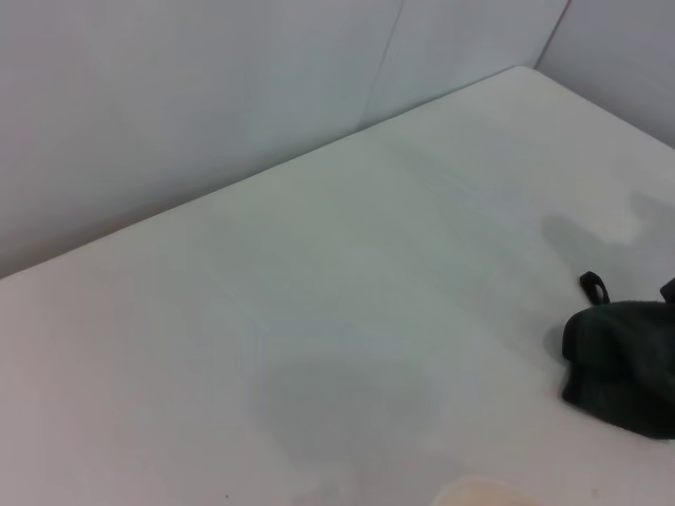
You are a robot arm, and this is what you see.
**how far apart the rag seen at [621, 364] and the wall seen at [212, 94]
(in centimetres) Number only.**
31.3

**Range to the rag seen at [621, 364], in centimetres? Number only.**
40.9

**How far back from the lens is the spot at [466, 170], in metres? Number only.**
0.596

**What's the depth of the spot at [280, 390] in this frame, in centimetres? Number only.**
35.9

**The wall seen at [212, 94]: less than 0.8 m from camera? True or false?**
True.

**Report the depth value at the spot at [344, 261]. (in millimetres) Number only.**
454

